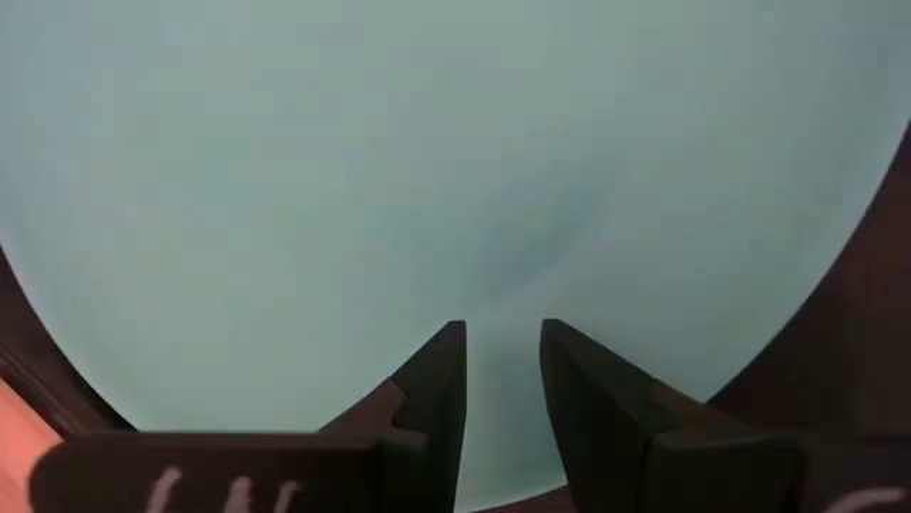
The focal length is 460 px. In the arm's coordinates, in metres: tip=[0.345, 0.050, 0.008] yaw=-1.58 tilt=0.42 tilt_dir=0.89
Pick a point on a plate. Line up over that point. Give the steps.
Plate: pixel (315, 175)
Spot straight below the gripper: (502, 337)
Offset right in the image ≈ -0.051 m
Offset up in the image ≈ 0.039 m
Image right, in the arm's axes = (cos(yaw), sin(yaw)) = (cos(-1.58), sin(-1.58)) = (-0.009, -1.000)
Image up, in the arm's axes = (-sin(yaw), cos(yaw)) = (1.000, -0.009)
Move = offset right · image right + offset up · image up = -0.051 · (-0.009, -1.000) + 0.039 · (1.000, -0.009) = (0.039, 0.051) m
New position = tip + move = (0.345, 0.050) + (0.039, 0.051) = (0.384, 0.101) m
Distance to move = √(0.039² + 0.051²) = 0.064 m
Lined up to begin with (within 0.02 m)? 0.064 ≥ 0.02, so no
